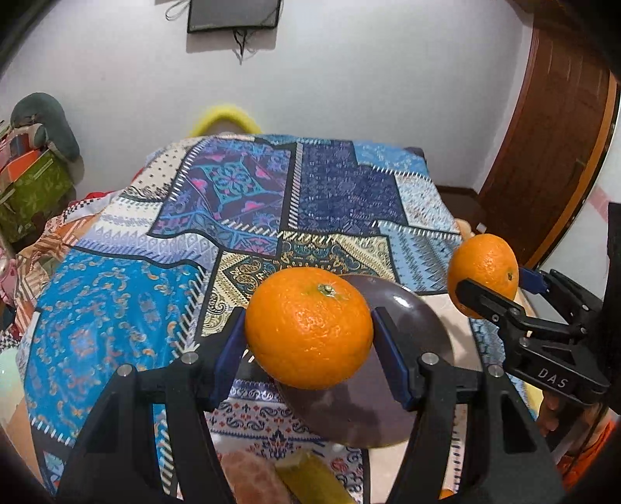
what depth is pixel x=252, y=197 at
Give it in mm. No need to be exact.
372
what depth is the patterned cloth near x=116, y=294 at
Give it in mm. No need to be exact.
190
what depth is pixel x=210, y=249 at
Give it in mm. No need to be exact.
274
